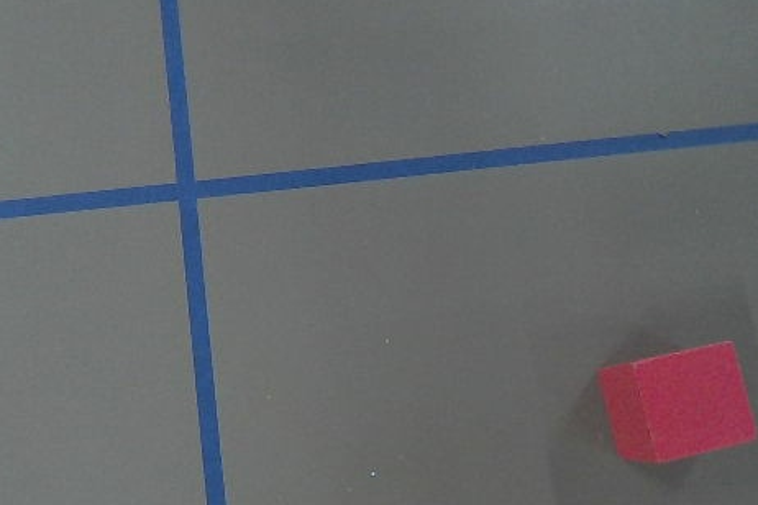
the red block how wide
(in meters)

0.066

